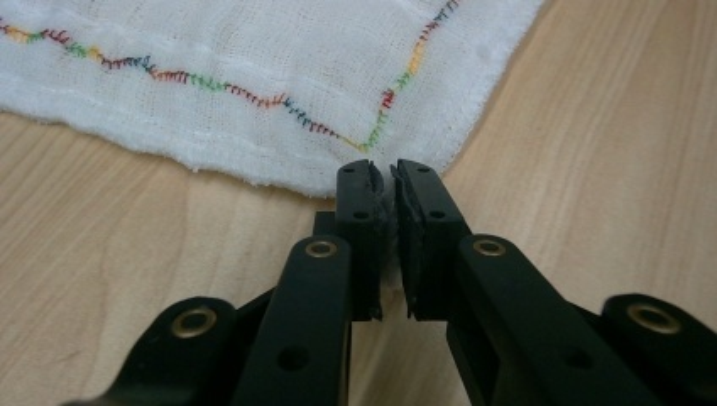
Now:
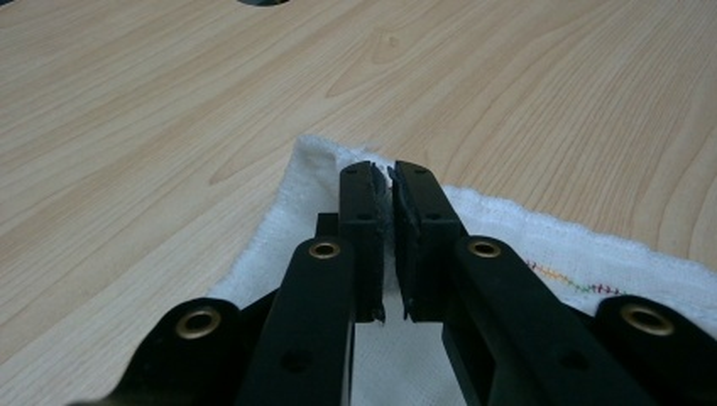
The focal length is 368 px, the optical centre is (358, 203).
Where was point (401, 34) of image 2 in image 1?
out of view
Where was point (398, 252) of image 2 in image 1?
on the gripper
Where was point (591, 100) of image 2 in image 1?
out of view
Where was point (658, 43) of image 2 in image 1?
out of view
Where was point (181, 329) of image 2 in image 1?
on the gripper
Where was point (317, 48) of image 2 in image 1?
out of view
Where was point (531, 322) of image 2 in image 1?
on the gripper
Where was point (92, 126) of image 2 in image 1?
out of view
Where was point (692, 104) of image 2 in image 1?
out of view
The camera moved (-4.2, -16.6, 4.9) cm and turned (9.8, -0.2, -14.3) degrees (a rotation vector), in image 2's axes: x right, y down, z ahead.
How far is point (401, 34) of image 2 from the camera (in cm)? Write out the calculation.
In image 1: out of view, so can't triangulate
Estimated depth ≈ 22.9 cm
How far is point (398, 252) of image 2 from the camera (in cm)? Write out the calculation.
In image 1: it moves with the camera, so can't triangulate
Estimated depth ≈ 9.6 cm
